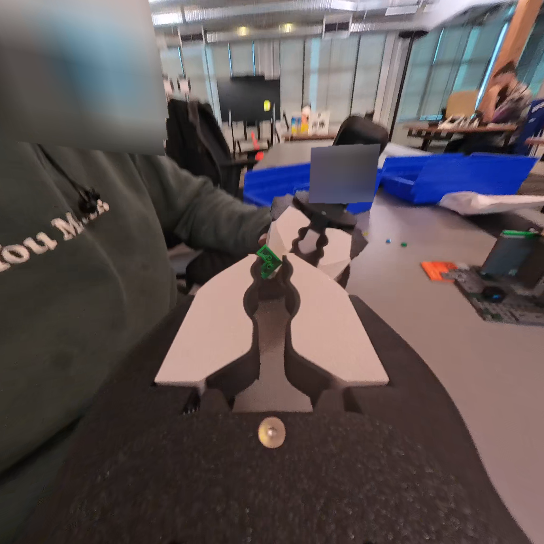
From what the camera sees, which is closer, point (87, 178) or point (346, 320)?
point (346, 320)

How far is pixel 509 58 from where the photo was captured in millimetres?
3038

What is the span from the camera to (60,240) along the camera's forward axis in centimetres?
17.9

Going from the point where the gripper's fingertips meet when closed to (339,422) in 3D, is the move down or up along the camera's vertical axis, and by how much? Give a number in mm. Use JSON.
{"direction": "down", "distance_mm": 42}

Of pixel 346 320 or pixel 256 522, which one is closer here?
pixel 256 522

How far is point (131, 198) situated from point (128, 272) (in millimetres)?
101

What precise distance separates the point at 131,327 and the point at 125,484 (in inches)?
8.15

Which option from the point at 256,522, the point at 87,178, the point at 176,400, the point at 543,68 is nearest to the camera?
the point at 256,522

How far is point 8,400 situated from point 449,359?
35.4 centimetres

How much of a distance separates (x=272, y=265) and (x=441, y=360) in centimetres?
21.5

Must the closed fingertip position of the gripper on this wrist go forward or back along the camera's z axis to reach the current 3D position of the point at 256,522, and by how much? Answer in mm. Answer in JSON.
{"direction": "back", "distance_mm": 106}

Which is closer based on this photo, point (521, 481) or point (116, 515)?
point (116, 515)

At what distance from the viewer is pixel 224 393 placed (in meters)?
0.07

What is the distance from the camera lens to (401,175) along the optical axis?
0.76m

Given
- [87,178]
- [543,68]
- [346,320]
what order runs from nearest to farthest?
[346,320] < [87,178] < [543,68]

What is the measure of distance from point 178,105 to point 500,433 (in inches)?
58.74

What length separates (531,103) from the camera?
8.883 feet

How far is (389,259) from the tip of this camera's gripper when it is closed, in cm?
33.0

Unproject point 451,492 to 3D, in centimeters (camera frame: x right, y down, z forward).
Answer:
(3.3, 4.0, 4.1)

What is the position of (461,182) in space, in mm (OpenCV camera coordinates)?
(483, -228, 582)

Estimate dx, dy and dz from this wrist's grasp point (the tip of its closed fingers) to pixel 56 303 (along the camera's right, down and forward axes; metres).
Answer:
(-0.159, 0.032, 0.025)

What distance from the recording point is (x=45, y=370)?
15.4cm

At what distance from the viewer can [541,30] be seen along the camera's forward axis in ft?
12.88

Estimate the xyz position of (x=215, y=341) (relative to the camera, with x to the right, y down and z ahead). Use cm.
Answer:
(-1.9, 2.3, 7.5)

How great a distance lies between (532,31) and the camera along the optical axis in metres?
4.00

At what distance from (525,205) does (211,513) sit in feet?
2.28

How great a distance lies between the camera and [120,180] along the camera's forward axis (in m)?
0.28
